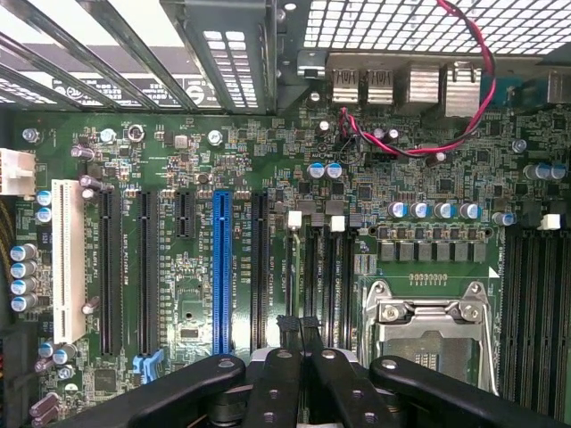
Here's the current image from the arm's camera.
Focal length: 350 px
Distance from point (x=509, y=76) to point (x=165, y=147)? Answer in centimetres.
18.5 cm
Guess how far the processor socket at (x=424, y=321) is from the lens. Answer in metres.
0.193 m
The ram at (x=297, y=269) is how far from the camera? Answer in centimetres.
19.6 cm
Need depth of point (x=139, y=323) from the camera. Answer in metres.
0.191 m
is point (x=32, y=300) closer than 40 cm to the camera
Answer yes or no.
yes
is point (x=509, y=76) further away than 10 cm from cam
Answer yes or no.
yes
